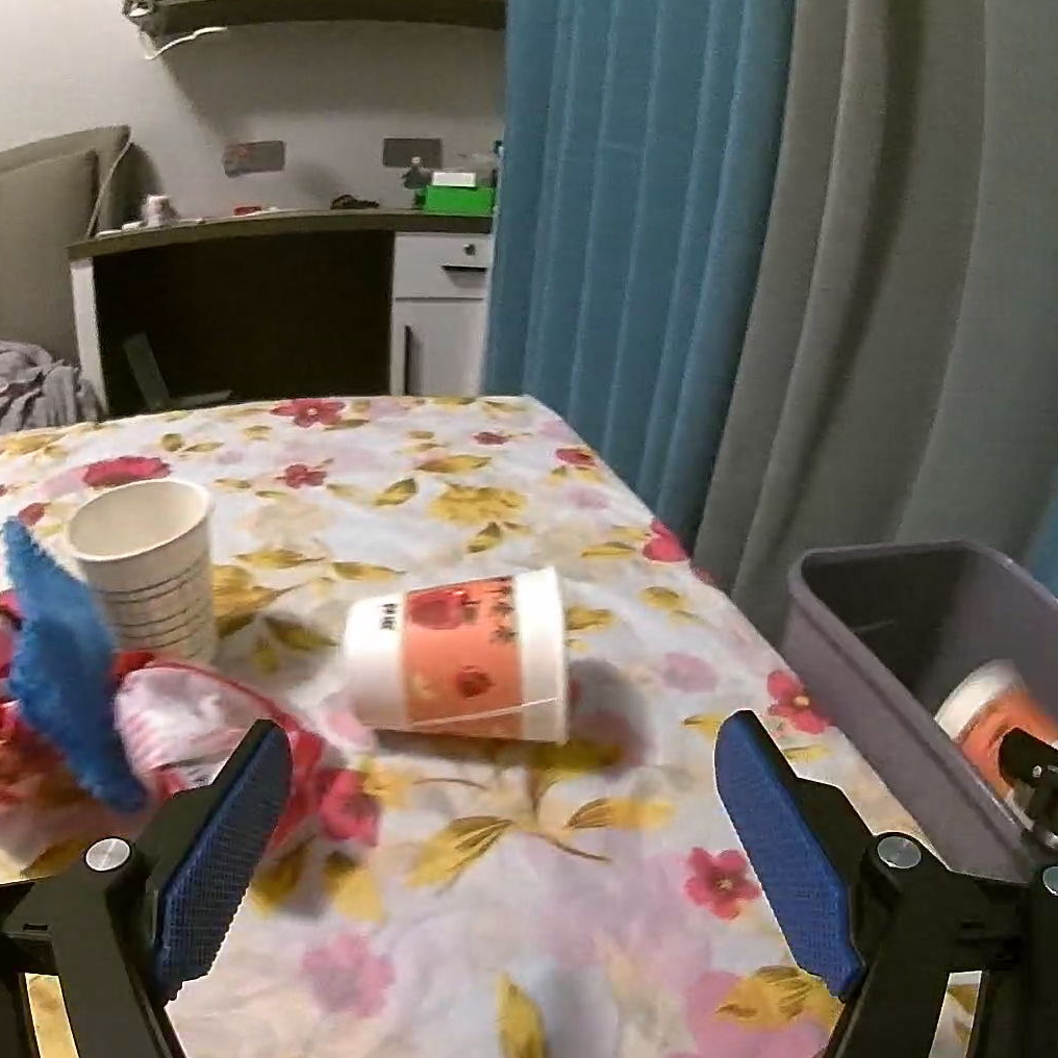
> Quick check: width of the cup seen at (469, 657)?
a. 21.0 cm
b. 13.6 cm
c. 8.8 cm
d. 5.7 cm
d.
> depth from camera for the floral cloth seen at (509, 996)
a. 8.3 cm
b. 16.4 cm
b.
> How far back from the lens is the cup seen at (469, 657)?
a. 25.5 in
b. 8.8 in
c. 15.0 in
b.
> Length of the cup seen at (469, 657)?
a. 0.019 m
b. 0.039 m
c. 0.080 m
c.
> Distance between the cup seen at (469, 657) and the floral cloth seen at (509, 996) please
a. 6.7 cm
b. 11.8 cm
b.
